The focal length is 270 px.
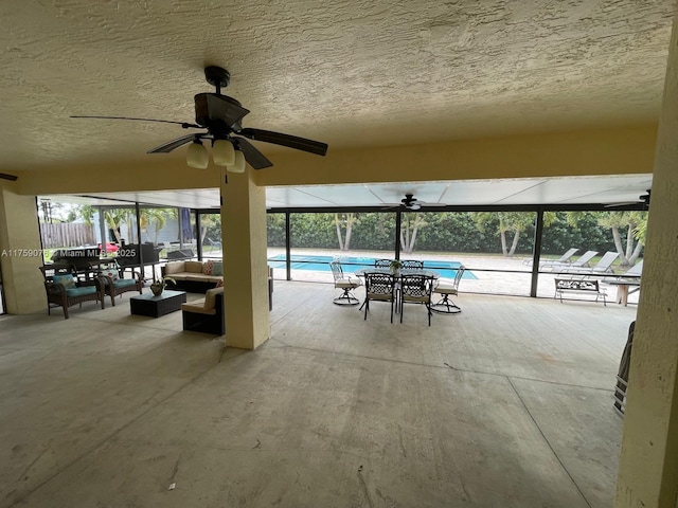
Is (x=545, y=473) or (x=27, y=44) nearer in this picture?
(x=27, y=44)

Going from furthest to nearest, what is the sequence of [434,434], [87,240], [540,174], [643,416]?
[87,240] > [540,174] > [434,434] > [643,416]

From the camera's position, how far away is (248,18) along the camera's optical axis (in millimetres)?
1103

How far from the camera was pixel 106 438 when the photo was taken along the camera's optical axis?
1.96 m

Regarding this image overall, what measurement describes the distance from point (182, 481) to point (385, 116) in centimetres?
284

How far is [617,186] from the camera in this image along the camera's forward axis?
3812 mm

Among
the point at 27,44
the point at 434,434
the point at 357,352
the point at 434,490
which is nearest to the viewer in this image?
the point at 27,44

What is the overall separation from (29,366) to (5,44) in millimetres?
3357

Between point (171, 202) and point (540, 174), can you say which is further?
point (171, 202)

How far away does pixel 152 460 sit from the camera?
1.78 meters

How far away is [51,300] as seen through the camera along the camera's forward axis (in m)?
4.57

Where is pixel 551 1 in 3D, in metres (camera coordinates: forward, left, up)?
(1.02, -0.81, 0.97)

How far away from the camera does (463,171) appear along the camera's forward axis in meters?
2.64

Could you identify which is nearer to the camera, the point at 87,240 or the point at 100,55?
the point at 100,55

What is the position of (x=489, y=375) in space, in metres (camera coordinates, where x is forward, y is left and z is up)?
(2.87, -1.63, -1.31)

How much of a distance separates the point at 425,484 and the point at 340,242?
969 cm

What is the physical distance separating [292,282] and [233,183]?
495 cm

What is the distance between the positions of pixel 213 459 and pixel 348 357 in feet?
5.71

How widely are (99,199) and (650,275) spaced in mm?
8591

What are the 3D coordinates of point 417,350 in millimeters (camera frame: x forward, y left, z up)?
(3441, -1021, -1254)

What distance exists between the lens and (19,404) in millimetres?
2307

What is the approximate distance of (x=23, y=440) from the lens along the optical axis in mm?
1925

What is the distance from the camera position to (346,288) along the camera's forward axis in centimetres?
548
